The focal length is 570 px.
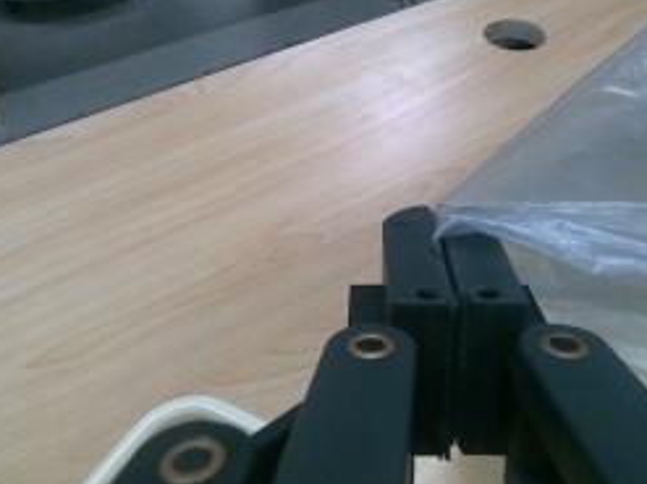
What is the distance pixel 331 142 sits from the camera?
0.369 meters

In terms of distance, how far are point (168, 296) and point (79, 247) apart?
6.7 cm

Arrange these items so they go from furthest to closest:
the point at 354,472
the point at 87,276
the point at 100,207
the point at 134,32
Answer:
1. the point at 134,32
2. the point at 100,207
3. the point at 87,276
4. the point at 354,472

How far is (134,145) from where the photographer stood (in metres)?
0.383

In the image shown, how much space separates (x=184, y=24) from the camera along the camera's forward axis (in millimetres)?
1663

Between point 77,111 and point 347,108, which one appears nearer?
point 347,108

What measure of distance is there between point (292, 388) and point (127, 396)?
2.93 inches

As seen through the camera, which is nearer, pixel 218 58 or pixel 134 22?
pixel 218 58

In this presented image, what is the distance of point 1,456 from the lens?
25.4 centimetres

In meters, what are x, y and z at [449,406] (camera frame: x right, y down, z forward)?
(0.018, 0.024, 0.082)

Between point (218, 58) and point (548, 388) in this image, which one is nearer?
point (548, 388)

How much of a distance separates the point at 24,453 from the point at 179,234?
12.8cm

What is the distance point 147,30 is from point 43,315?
1.542 meters

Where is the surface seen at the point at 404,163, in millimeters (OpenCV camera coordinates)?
(51, -49, 351)

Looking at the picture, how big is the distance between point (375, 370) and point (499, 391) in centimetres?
2.3

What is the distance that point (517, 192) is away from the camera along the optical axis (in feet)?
0.352

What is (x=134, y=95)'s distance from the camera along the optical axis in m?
1.453

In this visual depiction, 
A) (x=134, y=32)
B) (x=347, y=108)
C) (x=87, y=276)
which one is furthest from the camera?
(x=134, y=32)

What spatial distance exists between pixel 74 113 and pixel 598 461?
1547mm

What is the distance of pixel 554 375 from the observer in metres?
0.064

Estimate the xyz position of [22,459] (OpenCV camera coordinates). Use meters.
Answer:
(-0.126, 0.091, 0.252)

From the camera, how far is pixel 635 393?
0.060m

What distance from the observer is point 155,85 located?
148.0 cm
